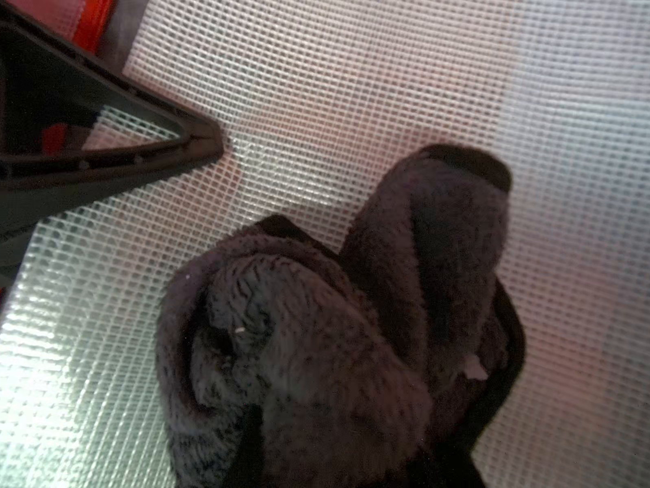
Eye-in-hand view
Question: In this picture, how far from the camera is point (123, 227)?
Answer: 3.8 inches

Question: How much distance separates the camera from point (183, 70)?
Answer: 4.2 inches

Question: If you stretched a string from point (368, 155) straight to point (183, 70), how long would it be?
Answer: 3.2 inches

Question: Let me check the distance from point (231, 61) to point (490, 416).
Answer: 6.1 inches

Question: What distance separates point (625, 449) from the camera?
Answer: 4.1 inches

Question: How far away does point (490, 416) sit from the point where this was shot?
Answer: 3.8 inches

